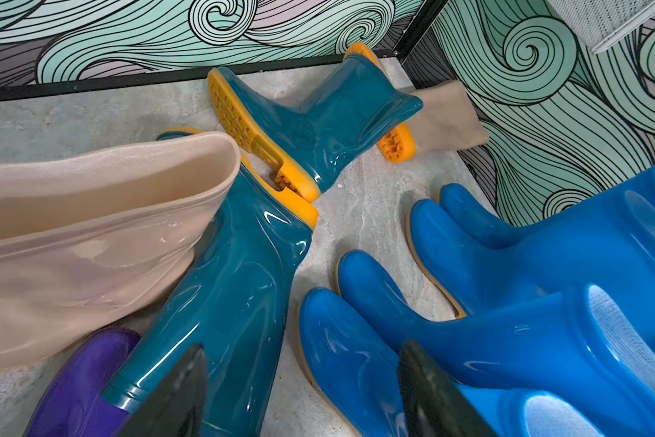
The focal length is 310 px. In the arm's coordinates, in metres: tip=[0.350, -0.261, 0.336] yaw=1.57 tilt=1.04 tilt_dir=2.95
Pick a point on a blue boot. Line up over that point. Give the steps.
Blue boot: at (225, 310)
Spot straight below the gripper: (218, 368)
Gap right in the picture ≈ -0.006 m (measured in the arm's xy plane; from this camera angle, the point appears right of the landing spot)
Gap up in the picture ≈ 0.050 m
Picture right, in the arm's axes = (cos(yaw), sin(yaw)) = (cos(1.57), sin(1.57)) = (0.001, 1.000)
Picture up, in the arm's axes = (-sin(yaw), cos(yaw)) = (-1.000, 0.001)
Move = gap right * picture right + gap up * picture up = -0.006 * (0.001, 1.000) + 0.050 * (-1.000, 0.001) = (-0.050, -0.006) m
Target = tip + move = (0.350, -0.261) + (-0.050, -0.006) = (0.300, -0.267) m
Distance to move = sqrt((-0.050)^2 + (-0.006)^2) = 0.050 m
Lined up before moving (within 0.02 m)? 0.050 >= 0.02, so no
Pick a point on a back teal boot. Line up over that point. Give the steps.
Back teal boot: at (307, 138)
Spot straight below the gripper: (218, 368)
Gap right in the picture ≈ 0.087 m
Gap up in the picture ≈ 0.281 m
Picture right, in the arm's axes = (cos(yaw), sin(yaw)) = (cos(1.57), sin(1.57)) = (0.001, 1.000)
Picture up, in the arm's axes = (-sin(yaw), cos(yaw)) = (-1.000, 0.001)
Move = gap right * picture right + gap up * picture up = 0.087 * (0.001, 1.000) + 0.281 * (-1.000, 0.001) = (-0.281, 0.087) m
Target = tip + move = (0.350, -0.261) + (-0.281, 0.087) = (0.069, -0.174) m
Distance to move = sqrt((-0.281)^2 + 0.087^2) = 0.294 m
Lined up before moving (within 0.02 m)? 0.294 >= 0.02, so no
